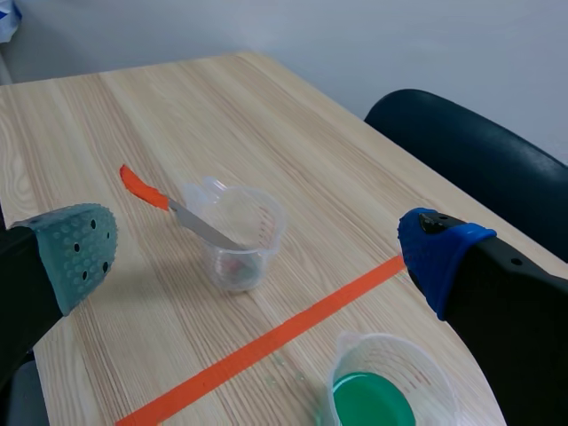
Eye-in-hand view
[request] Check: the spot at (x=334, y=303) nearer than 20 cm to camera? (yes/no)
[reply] no
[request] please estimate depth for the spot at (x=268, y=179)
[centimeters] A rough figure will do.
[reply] 53 cm
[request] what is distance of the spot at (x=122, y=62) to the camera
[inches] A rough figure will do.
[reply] 35 in
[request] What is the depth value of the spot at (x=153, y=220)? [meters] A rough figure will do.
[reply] 0.44 m
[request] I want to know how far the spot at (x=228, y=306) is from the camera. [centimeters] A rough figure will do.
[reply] 37 cm
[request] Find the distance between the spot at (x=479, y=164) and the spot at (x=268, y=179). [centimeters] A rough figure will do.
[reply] 35 cm
